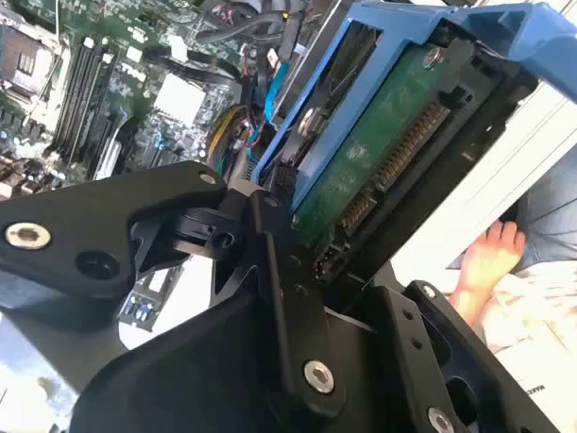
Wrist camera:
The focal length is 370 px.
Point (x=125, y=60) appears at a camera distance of 39 cm.
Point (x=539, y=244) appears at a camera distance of 77 cm.
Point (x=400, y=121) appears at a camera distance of 10 cm.
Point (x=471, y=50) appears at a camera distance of 8 cm.
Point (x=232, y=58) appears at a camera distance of 39 cm.
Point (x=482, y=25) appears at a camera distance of 8 cm.
